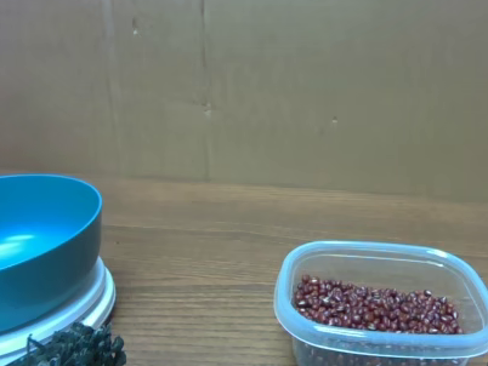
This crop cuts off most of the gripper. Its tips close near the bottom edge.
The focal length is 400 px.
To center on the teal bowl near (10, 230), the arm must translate left.
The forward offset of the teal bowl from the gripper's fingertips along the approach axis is 25 cm.
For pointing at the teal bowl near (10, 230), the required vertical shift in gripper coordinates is down.
